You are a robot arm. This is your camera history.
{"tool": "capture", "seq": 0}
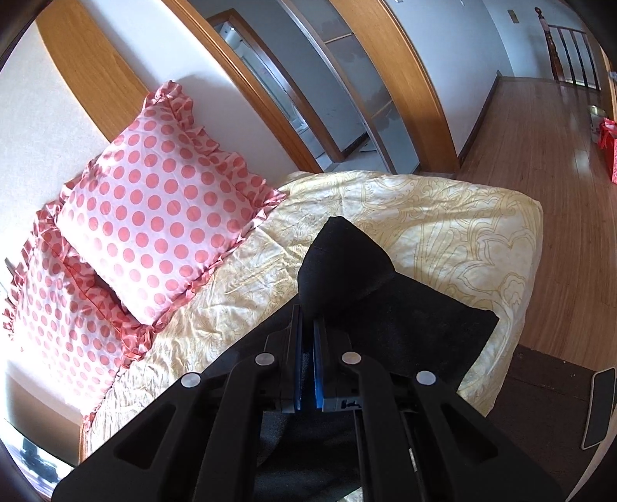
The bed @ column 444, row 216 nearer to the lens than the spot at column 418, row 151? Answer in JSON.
{"value": true}

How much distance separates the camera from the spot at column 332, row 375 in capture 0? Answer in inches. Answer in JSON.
{"value_in": 2.8}

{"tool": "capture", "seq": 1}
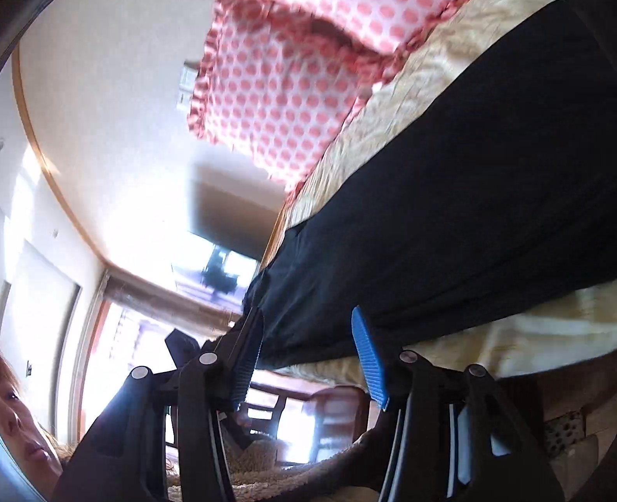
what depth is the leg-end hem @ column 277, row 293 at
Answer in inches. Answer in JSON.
{"value_in": 16.2}

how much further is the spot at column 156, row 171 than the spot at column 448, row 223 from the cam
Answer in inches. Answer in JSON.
{"value_in": 29.1}

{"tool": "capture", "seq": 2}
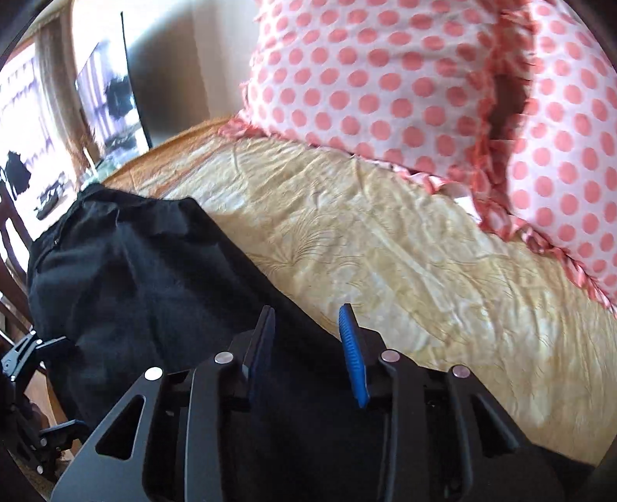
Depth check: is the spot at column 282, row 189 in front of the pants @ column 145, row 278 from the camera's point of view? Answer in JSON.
{"value": false}

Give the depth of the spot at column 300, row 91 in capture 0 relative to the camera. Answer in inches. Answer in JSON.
{"value_in": 72.7}

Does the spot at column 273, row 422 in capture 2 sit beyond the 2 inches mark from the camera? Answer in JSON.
{"value": true}

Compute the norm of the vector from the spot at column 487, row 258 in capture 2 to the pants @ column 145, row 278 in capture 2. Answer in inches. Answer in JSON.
{"value_in": 13.2}

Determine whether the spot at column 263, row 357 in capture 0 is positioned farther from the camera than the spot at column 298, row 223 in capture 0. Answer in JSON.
{"value": false}

